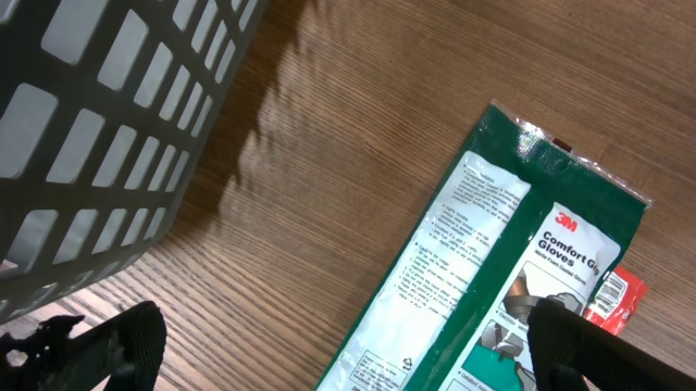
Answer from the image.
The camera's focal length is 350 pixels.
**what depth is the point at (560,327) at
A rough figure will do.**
8cm.

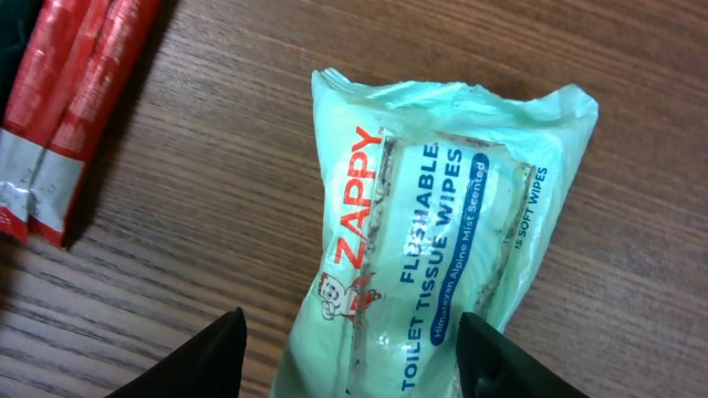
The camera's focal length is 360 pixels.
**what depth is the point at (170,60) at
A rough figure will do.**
12cm.

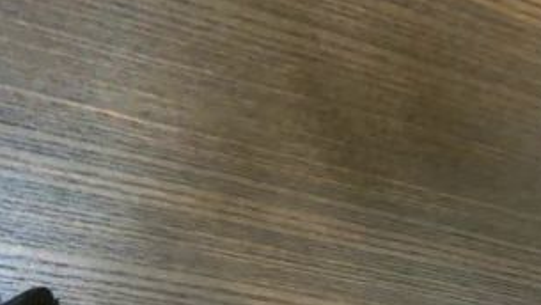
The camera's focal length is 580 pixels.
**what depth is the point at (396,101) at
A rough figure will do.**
14cm.

